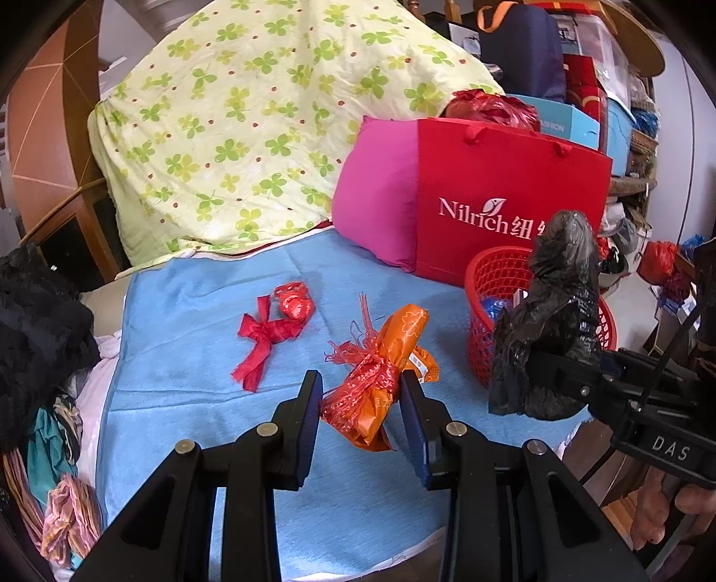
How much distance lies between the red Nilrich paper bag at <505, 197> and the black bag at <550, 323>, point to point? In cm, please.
32.8 cm
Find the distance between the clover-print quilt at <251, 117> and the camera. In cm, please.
78.9 cm
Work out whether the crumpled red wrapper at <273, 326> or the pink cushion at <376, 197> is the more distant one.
the pink cushion
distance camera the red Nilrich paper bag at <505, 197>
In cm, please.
35.0 cm
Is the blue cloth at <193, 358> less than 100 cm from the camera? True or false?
true
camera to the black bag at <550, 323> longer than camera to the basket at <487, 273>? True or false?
false
